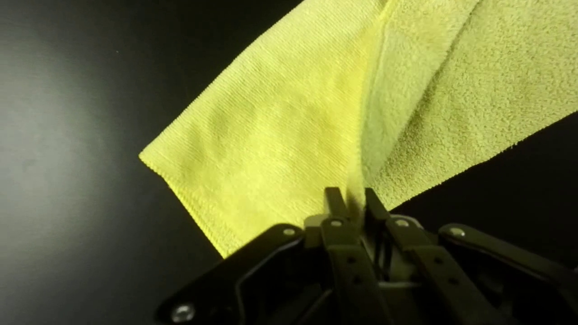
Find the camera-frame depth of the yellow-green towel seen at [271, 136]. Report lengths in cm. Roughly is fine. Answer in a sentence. The camera depth at the yellow-green towel seen at [271, 136] is 23cm.
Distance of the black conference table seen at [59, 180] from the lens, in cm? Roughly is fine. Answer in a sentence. In this image, the depth of the black conference table seen at [59, 180] is roughly 24cm.
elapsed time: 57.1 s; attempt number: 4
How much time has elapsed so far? 57.1 s
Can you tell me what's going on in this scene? A black mechanical gripper at the bottom of the view is holding a yellow cloth, gathering it into a fold. The cloth spreads out toward the top and right over a smooth dark surface, with a soft patch of light on the left.
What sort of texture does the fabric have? Fuzzy, looped terry-like texture
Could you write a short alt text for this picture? A black robotic gripper pinches a yellow cloth above a dark surface.
